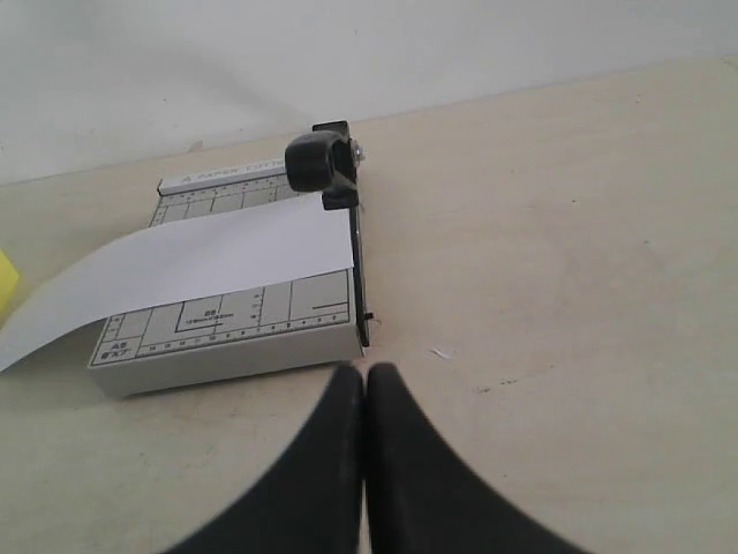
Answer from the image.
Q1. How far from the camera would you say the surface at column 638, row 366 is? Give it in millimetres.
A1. It's about 339 millimetres away.

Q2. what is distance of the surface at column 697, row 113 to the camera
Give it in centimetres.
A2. It's about 54 centimetres away.

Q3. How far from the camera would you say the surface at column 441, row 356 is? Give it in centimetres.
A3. Close to 37 centimetres.

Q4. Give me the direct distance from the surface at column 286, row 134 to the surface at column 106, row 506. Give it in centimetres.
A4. Close to 44 centimetres.

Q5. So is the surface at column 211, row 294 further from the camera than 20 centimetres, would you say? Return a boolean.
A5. true

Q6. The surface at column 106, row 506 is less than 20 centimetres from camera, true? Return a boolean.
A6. false

